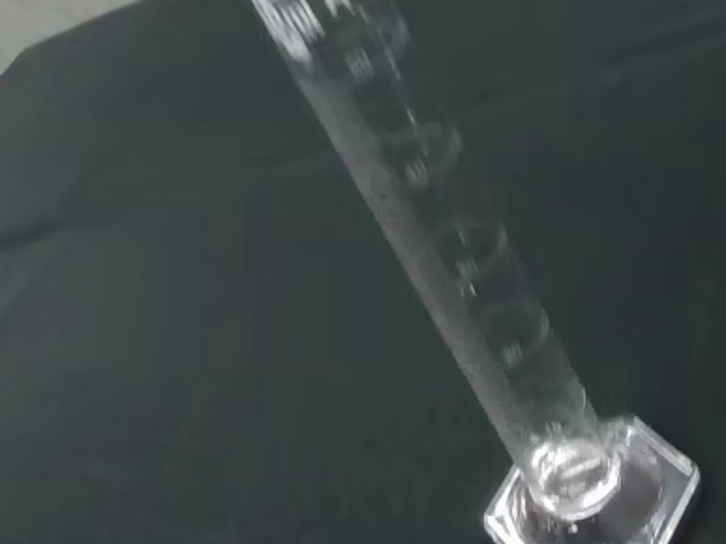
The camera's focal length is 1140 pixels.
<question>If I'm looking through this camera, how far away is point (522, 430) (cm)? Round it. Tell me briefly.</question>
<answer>31 centimetres or so.</answer>
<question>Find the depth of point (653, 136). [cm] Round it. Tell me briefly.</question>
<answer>Depth: 47 centimetres.</answer>
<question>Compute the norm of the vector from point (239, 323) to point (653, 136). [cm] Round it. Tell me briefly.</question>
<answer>Roughly 19 centimetres in a straight line.</answer>
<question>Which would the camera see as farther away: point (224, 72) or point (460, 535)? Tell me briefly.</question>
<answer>Point (224, 72), I'd say.</answer>
